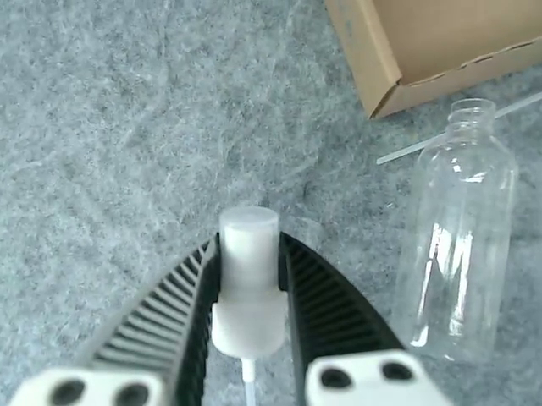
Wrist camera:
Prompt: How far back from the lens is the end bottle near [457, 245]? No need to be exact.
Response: 18 cm or so.

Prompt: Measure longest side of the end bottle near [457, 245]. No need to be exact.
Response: Somewhere around 13 cm.

